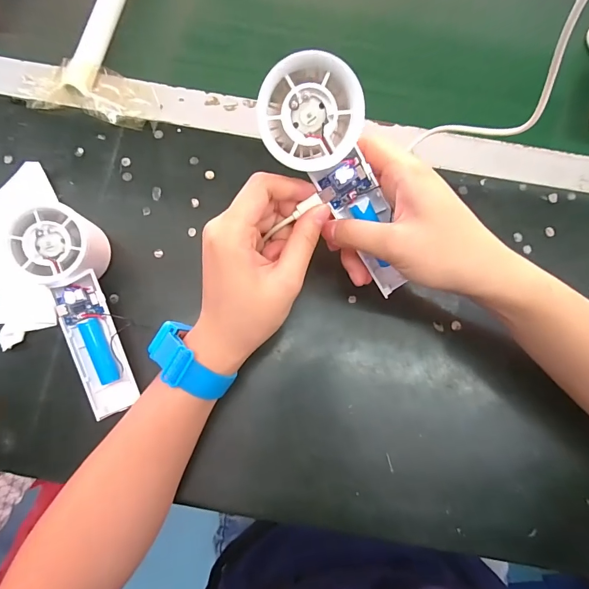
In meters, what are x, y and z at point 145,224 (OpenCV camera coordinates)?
(-0.127, -0.059, 0.319)

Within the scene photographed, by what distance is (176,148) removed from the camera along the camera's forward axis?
33.5 cm

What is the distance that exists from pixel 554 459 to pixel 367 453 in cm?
14.7

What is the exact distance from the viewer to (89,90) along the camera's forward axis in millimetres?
327

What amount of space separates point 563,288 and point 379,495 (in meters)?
0.19

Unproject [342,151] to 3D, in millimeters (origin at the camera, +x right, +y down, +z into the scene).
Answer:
(27, -82, 217)

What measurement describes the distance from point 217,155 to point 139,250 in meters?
0.11

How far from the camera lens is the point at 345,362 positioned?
0.30m

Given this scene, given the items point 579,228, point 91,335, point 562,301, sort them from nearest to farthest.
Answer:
point 562,301 < point 91,335 < point 579,228

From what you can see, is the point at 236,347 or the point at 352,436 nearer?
the point at 236,347

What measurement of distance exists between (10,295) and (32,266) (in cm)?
6.2

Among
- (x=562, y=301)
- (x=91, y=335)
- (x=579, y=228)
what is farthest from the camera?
(x=579, y=228)

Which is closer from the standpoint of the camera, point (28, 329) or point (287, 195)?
point (287, 195)

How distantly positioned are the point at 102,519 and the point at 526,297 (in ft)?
0.93

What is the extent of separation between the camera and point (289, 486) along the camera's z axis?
0.28m

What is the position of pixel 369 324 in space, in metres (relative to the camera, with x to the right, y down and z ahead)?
(0.061, 0.024, 0.307)

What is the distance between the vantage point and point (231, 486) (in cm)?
28.2

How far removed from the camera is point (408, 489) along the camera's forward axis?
0.28m

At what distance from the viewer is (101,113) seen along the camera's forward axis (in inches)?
13.15

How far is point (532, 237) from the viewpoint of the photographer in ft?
1.08

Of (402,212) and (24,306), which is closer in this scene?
(402,212)

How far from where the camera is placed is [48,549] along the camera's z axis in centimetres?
22.5

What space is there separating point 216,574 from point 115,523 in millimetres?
244
